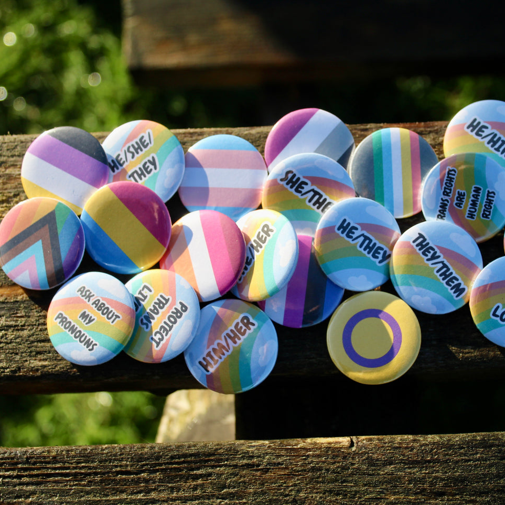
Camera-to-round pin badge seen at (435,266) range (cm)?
24.3

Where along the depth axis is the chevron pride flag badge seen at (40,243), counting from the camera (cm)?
24.3

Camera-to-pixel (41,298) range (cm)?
24.7

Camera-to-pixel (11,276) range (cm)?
24.2

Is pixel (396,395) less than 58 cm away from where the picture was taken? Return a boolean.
true

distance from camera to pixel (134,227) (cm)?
24.2

